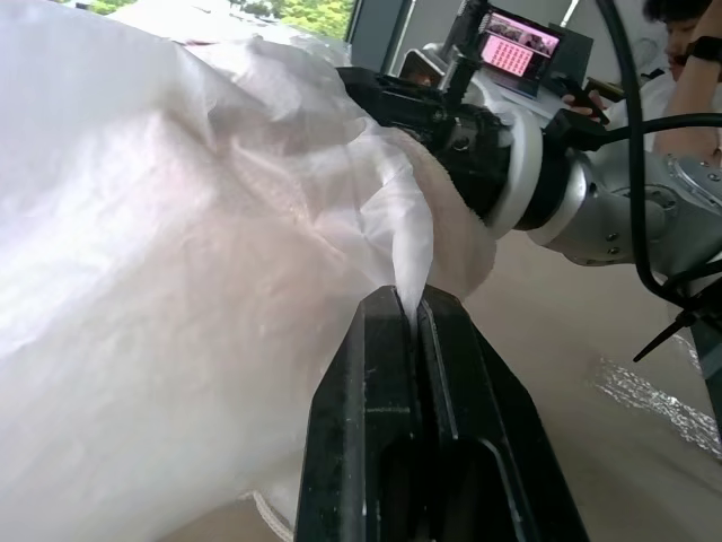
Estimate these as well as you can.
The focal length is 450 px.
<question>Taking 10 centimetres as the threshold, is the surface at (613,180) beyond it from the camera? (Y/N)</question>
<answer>Y.</answer>
